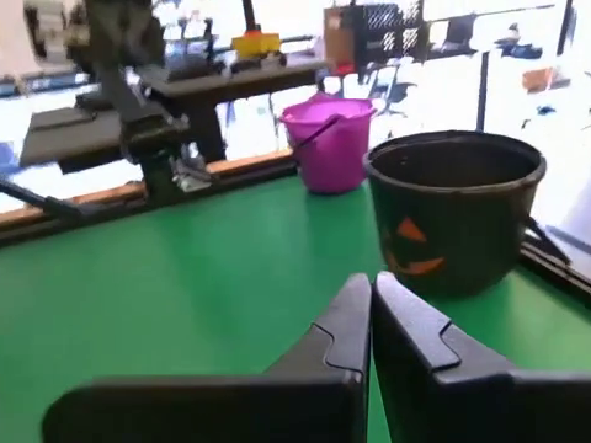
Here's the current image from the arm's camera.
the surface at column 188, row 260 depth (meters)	0.551
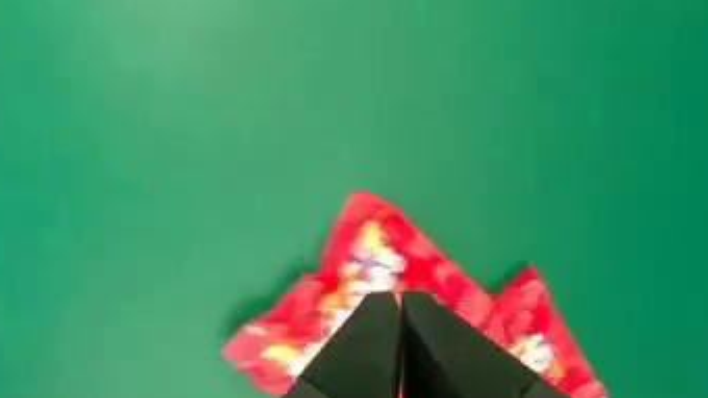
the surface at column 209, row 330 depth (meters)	0.237
